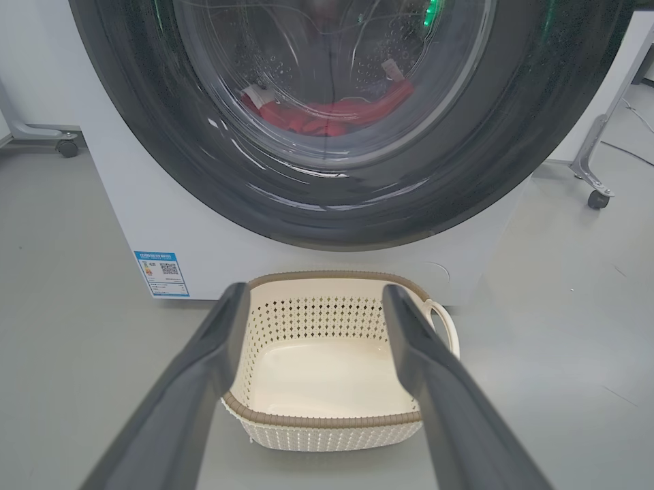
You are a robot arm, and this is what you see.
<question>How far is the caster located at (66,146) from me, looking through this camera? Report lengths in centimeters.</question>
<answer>102.3 cm, roughly.</answer>
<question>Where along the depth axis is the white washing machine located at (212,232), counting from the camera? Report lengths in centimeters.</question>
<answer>About 47.8 cm from the camera.</answer>
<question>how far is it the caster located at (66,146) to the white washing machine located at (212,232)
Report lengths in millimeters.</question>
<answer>It's about 900 mm.</answer>
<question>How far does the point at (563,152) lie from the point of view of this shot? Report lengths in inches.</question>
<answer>That's 40.8 in.</answer>
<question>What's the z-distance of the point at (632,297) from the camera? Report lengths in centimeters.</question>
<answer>About 70.1 cm from the camera.</answer>
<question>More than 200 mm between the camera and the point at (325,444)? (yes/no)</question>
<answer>yes</answer>
